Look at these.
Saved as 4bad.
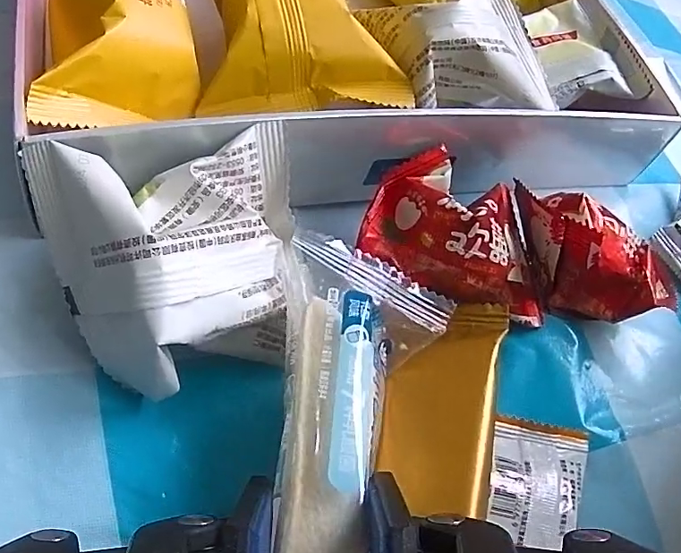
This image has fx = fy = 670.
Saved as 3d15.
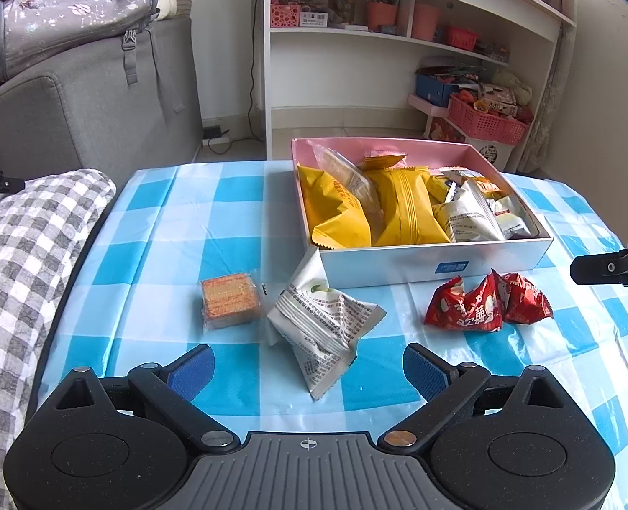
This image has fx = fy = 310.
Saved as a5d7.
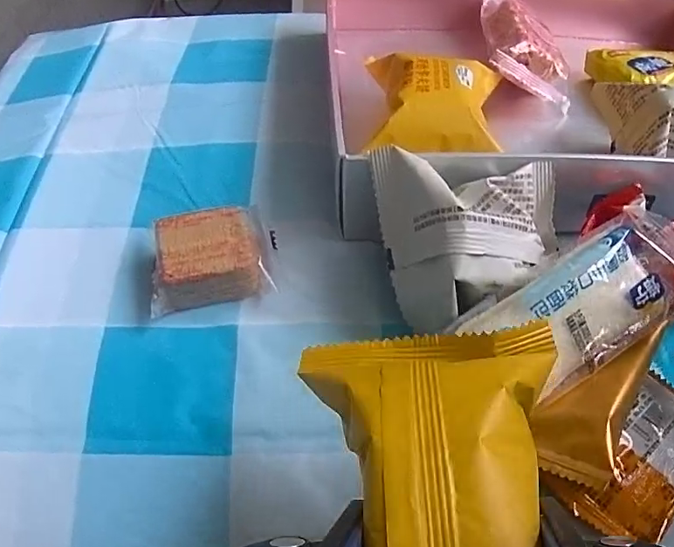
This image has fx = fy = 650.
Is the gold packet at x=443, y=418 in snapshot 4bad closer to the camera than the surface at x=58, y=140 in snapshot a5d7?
yes
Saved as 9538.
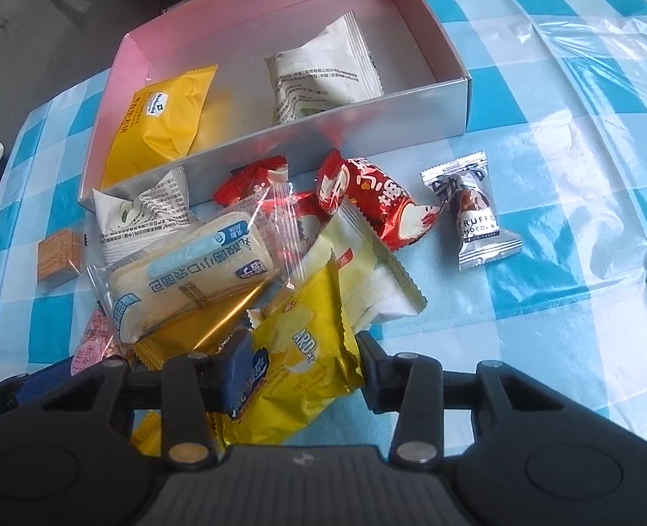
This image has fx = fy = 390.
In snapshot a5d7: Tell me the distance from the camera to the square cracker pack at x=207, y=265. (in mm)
248
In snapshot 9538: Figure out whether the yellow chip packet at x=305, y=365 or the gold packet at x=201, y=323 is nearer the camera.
yellow chip packet
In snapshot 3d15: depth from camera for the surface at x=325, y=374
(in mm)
192
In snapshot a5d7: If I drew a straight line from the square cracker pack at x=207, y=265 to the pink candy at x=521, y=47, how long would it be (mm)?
207
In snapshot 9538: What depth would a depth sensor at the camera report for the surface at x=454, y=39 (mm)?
240
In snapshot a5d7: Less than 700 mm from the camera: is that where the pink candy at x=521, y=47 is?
yes
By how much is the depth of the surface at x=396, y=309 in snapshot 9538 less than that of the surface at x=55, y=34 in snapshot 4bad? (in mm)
44
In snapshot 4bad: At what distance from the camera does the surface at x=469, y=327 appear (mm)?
203
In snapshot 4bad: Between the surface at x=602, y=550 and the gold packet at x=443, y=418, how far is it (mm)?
100
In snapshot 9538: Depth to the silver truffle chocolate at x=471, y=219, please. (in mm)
174
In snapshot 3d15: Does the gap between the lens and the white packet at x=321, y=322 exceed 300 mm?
no
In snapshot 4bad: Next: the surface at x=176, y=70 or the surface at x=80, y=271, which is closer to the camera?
surface at x=80, y=271
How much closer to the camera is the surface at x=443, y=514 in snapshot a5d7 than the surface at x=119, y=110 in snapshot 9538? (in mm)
158
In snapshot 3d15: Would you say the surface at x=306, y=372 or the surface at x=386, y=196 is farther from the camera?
surface at x=386, y=196
